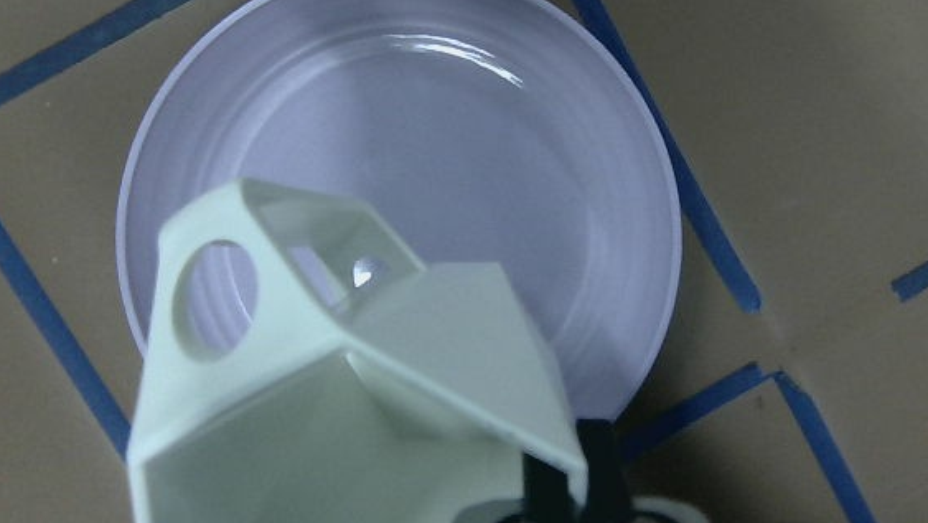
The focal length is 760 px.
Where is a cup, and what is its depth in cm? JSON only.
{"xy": [355, 419], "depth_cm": 18.9}
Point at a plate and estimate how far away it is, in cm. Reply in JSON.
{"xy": [447, 150], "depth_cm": 27.9}
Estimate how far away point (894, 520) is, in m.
0.308
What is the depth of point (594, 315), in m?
0.286
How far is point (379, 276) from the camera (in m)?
0.236
